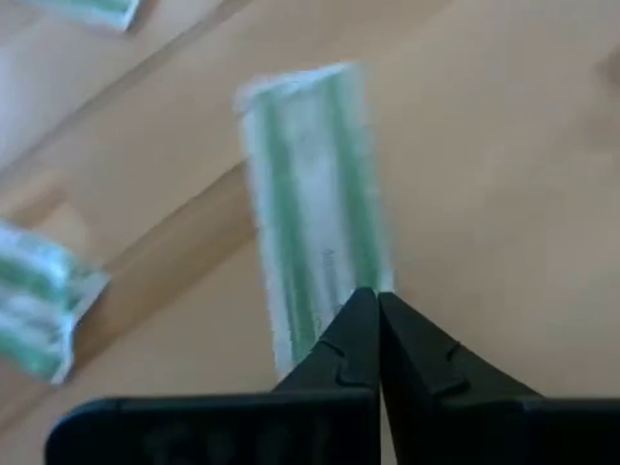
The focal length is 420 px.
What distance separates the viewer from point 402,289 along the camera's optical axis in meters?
0.11

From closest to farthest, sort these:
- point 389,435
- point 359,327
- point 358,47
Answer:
point 359,327
point 389,435
point 358,47

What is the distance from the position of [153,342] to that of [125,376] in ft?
0.04

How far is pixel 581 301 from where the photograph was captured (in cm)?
10.4

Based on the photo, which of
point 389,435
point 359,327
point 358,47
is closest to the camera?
point 359,327

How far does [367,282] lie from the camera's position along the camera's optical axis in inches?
4.51

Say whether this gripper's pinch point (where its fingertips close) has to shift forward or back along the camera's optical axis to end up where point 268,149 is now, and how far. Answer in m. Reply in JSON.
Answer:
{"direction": "forward", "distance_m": 0.018}

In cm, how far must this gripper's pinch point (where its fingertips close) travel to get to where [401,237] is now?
2.1

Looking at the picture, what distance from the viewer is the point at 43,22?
0.15 metres

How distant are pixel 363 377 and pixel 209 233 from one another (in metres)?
0.07

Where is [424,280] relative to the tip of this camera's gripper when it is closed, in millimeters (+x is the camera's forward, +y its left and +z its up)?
(4, -12, 7)

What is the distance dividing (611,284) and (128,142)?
0.477 feet

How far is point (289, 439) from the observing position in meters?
0.04

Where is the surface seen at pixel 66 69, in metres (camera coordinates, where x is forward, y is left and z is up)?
(0.143, 0.080, 0.054)

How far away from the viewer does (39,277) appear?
129mm

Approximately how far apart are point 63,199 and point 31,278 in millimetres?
25

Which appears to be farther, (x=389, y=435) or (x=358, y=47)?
(x=358, y=47)

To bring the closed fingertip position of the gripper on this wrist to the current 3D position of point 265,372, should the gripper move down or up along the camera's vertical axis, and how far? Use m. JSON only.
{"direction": "down", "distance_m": 0.018}

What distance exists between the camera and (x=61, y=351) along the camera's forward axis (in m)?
0.12

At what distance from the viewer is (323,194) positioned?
12.1cm

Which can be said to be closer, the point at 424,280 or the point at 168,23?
the point at 424,280

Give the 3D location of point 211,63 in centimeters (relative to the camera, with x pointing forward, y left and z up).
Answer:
(13.6, 3.1, 5.4)

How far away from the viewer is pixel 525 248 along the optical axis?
0.11 metres

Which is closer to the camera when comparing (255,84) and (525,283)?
(525,283)

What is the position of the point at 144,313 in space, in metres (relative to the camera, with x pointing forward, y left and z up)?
(0.123, 0.047, -0.023)

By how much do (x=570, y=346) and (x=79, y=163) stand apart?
152 millimetres

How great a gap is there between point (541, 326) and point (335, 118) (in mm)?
82
